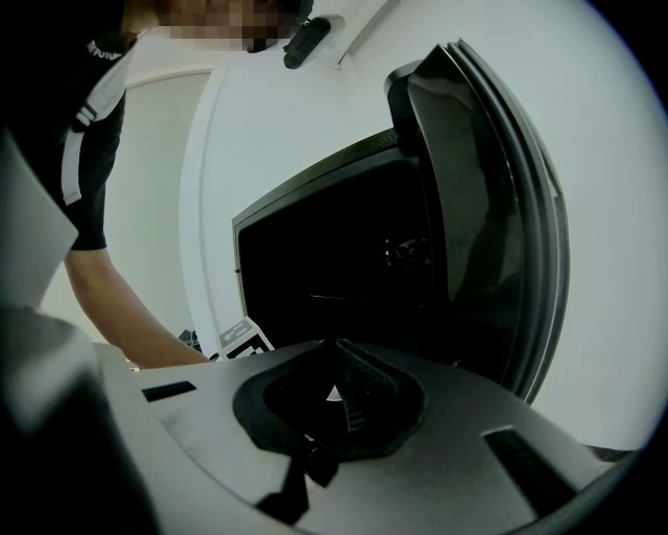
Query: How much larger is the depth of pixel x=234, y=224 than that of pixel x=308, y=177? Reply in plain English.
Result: by 119 mm
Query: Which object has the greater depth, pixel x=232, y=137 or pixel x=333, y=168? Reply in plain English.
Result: Pixel x=232, y=137, by depth.
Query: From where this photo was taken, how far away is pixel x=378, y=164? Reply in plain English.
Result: Depth: 116 mm.
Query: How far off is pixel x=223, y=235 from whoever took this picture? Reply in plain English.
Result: Pixel x=223, y=235 sits about 611 mm away.
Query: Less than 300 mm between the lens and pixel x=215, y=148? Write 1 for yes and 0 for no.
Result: 0
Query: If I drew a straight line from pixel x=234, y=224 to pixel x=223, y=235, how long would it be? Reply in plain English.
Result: Just about 444 mm.
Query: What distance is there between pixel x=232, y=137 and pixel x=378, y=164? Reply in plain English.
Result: Around 975 mm, point to point.
